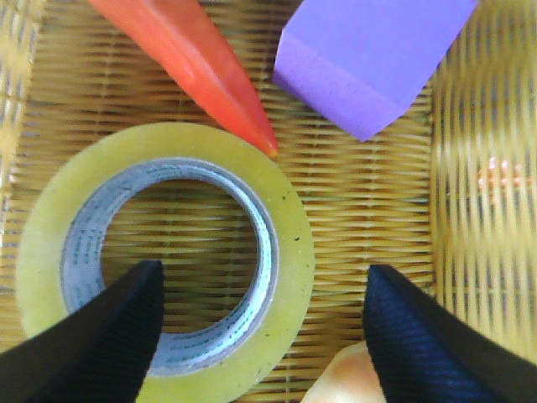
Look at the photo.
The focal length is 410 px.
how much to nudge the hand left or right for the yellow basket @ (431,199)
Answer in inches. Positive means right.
3.4
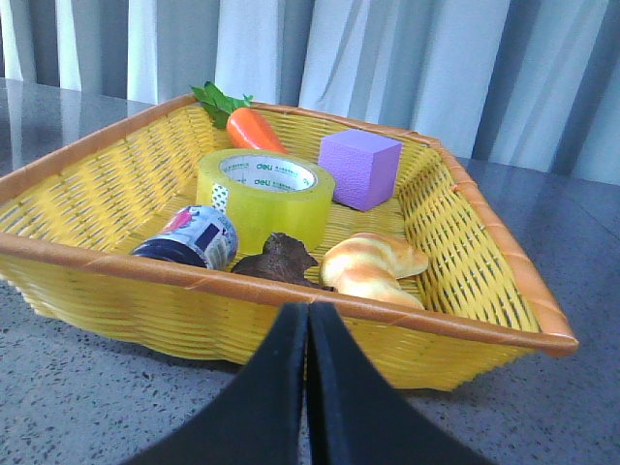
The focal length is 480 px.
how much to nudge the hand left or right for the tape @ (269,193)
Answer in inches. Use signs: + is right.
-1.2
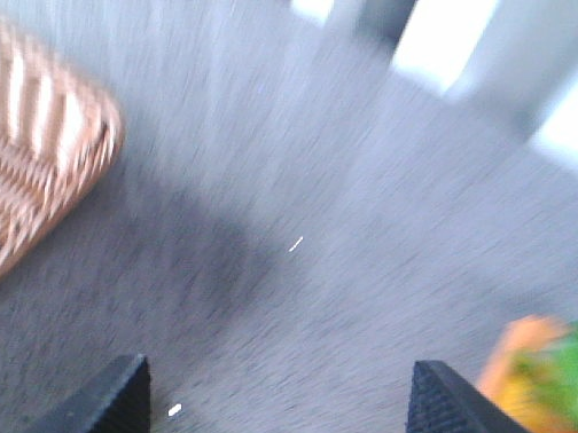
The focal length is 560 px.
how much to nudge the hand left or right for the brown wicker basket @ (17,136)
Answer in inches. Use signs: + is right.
-7.1
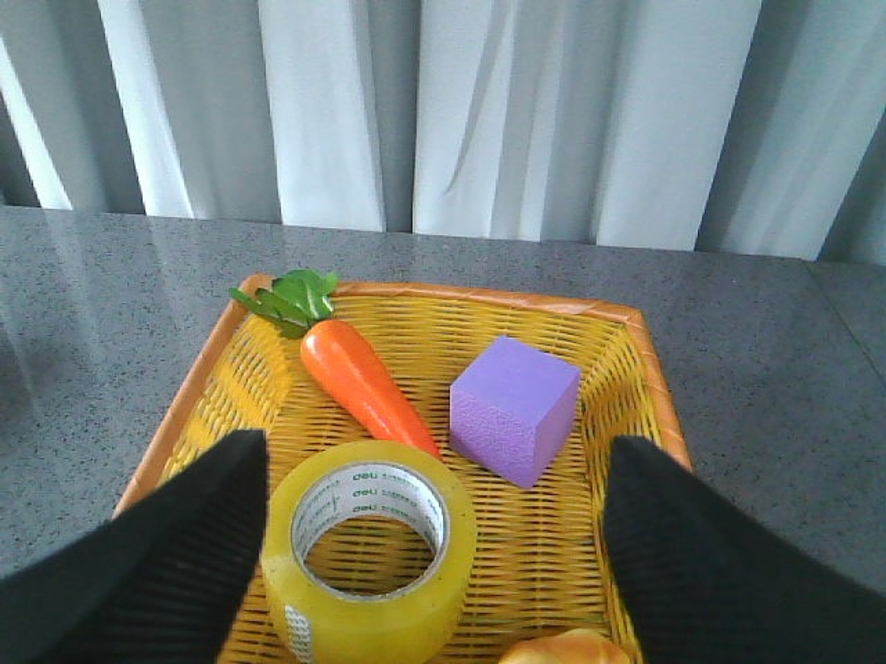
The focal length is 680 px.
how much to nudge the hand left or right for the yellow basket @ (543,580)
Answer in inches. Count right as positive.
2.2
